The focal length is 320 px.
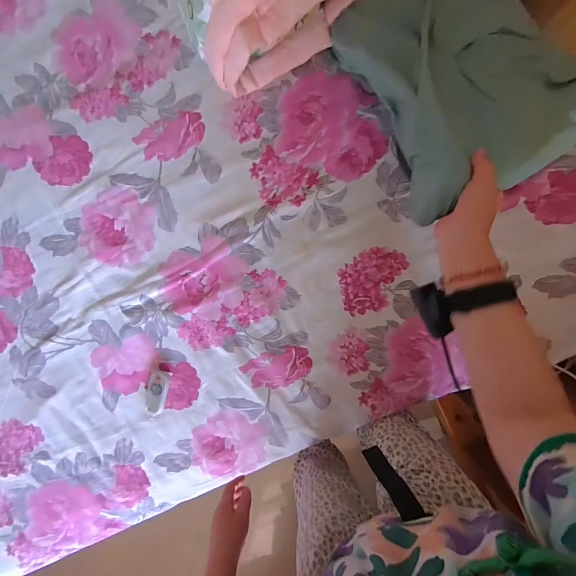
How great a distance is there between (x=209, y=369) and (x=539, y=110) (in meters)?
0.727

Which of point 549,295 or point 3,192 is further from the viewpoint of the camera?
point 3,192

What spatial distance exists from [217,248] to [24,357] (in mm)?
510

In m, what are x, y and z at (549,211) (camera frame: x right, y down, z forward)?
(0.546, -0.157, 0.652)

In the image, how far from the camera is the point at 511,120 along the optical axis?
417 mm

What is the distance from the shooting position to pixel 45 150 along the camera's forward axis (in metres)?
0.713

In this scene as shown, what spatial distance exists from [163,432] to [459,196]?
75.2cm

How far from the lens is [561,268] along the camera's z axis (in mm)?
653

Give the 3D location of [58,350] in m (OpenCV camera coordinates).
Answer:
(-0.519, 0.144, 0.736)

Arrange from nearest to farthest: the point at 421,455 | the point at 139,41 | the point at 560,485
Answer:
1. the point at 560,485
2. the point at 421,455
3. the point at 139,41

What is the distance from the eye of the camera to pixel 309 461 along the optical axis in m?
0.814

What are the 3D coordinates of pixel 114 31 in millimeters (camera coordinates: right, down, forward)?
(-367, -542, 704)

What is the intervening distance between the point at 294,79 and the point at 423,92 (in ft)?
1.162

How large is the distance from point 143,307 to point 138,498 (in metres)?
0.452

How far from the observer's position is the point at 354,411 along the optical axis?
2.309 feet

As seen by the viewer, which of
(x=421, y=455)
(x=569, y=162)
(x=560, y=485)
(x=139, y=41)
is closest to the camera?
(x=560, y=485)

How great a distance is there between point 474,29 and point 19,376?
110.5cm

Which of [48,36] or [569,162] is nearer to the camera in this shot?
[569,162]

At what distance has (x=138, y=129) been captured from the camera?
2.287 ft

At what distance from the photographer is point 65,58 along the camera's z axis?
706mm

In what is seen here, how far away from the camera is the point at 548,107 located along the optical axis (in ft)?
1.380

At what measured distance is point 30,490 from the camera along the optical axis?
0.765 m

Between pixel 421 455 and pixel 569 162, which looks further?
pixel 569 162
